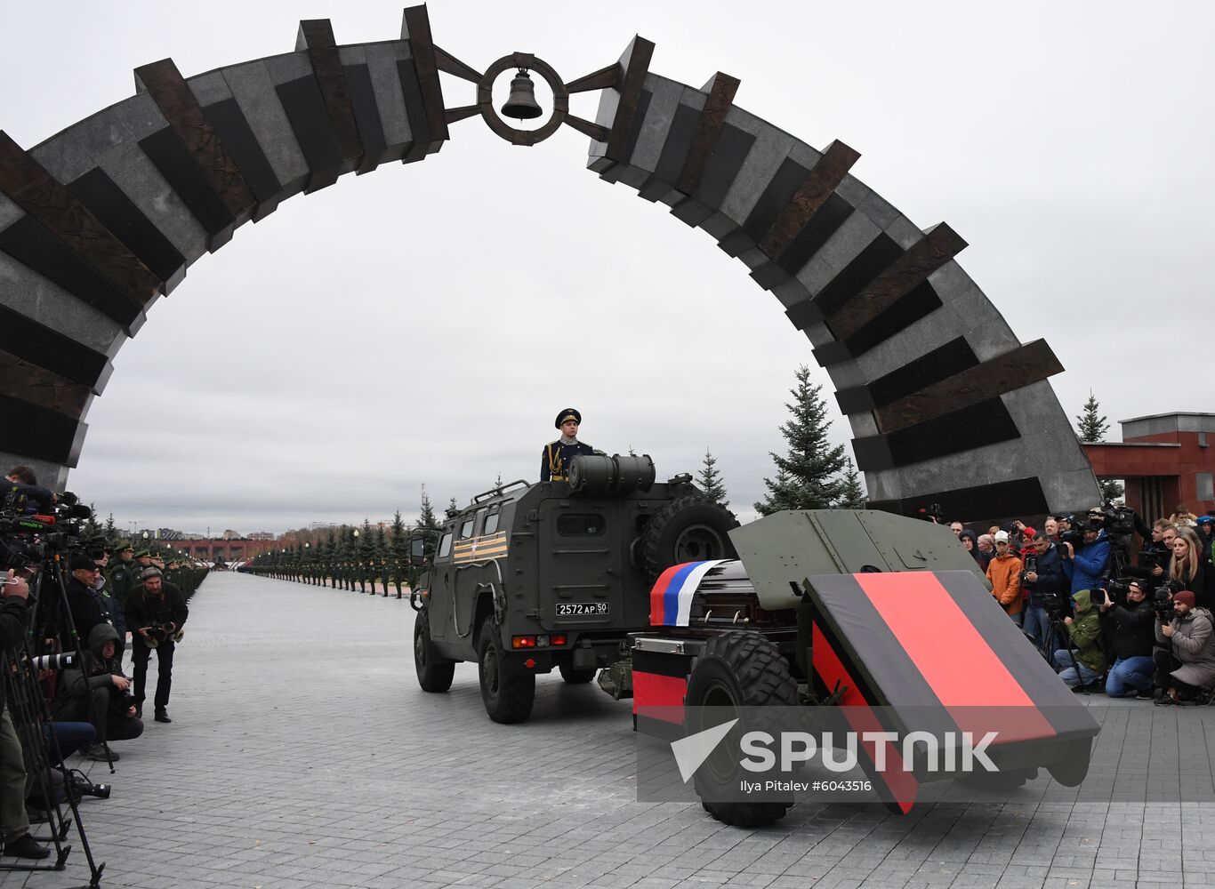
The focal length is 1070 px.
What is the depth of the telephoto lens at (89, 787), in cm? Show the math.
Edges: (72, 780), (110, 794)
Real span ≈ 28.8 cm
Span in the image = √((110 - 72)² + (794 - 780)²) = 40 px
Distance = focal length · real span / span in the image = 1070 · 28.8 / 40 = 770.4 cm
